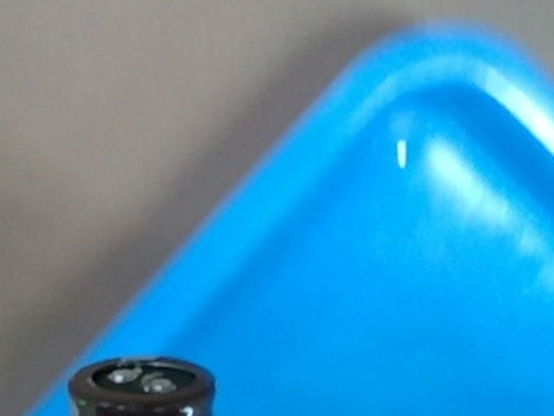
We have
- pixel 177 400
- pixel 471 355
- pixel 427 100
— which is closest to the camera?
pixel 177 400

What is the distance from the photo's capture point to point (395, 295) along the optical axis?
0.818ft

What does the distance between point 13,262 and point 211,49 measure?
0.10 m

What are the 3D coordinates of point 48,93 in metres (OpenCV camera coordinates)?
(-0.075, -0.038, 0.225)

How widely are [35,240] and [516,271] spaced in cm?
16.6

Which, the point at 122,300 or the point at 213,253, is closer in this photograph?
the point at 213,253

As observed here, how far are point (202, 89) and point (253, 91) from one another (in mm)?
17

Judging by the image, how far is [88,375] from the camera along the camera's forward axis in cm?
14.4

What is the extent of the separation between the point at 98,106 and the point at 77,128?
1.0 centimetres

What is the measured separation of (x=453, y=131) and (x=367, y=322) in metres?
0.07

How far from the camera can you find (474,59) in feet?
0.68

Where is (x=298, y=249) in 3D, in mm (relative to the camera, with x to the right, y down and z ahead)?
(7, 14, 241)

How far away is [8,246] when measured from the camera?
0.23 m

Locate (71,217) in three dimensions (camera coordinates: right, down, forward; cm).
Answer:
(-7.0, 0.3, 23.5)

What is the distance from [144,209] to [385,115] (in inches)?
3.36

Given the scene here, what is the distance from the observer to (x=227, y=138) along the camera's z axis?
23.5 centimetres

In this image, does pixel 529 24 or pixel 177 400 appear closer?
pixel 177 400

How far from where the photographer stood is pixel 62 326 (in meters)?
0.24

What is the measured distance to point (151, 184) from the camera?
236mm

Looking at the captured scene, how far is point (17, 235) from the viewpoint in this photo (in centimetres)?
23.4

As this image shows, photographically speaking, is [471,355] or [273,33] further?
[471,355]

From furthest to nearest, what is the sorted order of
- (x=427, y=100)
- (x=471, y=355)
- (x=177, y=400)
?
(x=471, y=355) > (x=427, y=100) > (x=177, y=400)

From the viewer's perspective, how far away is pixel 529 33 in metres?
0.24
